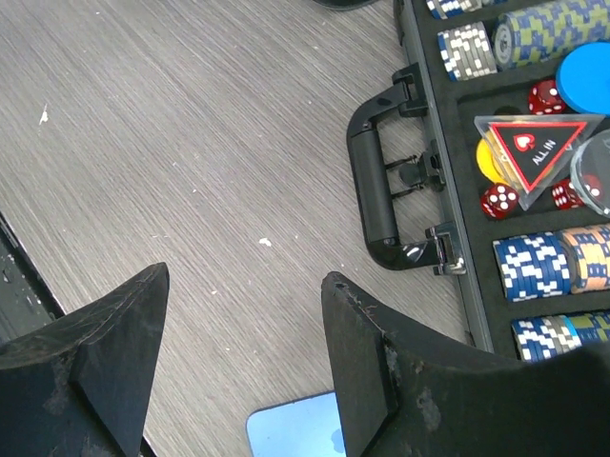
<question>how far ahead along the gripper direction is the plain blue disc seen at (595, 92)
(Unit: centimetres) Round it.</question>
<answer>Roughly 15 centimetres ahead of the tips.</answer>
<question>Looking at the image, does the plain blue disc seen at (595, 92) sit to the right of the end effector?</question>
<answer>yes</answer>
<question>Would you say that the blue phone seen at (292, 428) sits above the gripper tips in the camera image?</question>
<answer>No.</answer>
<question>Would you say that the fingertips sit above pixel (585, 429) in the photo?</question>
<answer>Yes.</answer>
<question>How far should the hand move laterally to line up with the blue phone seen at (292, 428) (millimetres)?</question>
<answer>35 millimetres to the right, roughly.</answer>
